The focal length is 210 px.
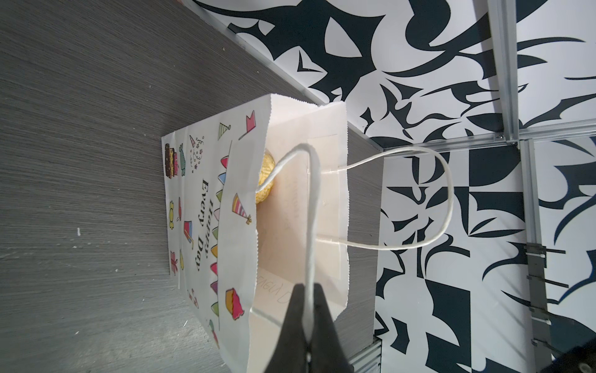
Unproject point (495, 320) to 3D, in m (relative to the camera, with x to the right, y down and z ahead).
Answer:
(0.582, 0.406, 0.636)

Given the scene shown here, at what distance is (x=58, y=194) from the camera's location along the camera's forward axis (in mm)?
260

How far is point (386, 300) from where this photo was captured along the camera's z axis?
0.851 meters

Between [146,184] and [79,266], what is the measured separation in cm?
12.1

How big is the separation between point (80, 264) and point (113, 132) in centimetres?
16.9

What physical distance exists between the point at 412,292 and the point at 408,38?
0.795m

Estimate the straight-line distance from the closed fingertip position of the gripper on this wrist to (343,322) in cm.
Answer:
70.5

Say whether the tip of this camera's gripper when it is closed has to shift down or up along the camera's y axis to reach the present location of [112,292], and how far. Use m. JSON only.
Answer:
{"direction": "down", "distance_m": 0.098}

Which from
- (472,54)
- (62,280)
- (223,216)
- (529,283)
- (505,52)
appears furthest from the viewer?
(529,283)

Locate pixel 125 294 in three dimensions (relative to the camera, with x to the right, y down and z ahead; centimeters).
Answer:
(-26.1, 15.6, 30.1)

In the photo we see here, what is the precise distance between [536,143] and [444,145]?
24.4 centimetres

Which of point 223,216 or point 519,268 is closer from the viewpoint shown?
point 223,216

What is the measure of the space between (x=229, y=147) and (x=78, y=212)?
0.838 ft

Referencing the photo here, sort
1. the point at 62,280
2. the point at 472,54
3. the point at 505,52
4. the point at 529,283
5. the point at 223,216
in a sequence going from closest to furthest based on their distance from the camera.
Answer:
1. the point at 223,216
2. the point at 62,280
3. the point at 505,52
4. the point at 472,54
5. the point at 529,283

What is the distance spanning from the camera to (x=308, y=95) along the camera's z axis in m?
0.622

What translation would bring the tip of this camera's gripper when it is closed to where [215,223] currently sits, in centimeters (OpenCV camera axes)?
(-8.0, -1.3, 9.4)

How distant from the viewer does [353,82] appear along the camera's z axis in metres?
0.582

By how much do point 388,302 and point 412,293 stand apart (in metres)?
0.102

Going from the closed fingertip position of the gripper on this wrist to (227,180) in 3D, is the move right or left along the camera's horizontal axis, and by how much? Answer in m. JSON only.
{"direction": "left", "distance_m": 0.065}

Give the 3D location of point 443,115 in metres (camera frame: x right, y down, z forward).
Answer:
(0.446, -0.192, 0.674)

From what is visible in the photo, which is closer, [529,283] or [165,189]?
[165,189]

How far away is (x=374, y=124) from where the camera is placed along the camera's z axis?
784mm

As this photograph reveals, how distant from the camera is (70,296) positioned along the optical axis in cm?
26.5

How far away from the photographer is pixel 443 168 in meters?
0.817

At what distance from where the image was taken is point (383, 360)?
2.686 ft

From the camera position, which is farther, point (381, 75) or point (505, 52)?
point (381, 75)

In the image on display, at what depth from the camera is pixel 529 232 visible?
607 millimetres
